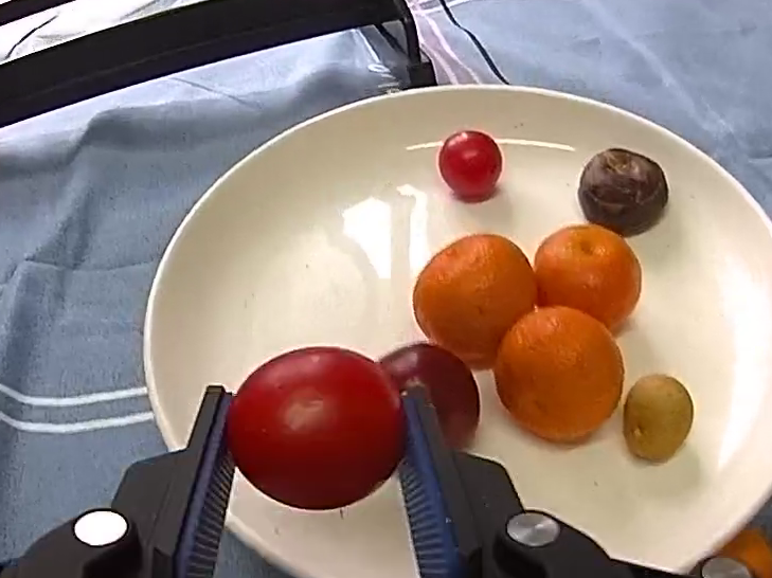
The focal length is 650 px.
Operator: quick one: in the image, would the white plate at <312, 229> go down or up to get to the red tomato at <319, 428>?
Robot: down
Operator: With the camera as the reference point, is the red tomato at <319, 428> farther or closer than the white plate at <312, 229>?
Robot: closer
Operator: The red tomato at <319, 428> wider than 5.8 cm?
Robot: no
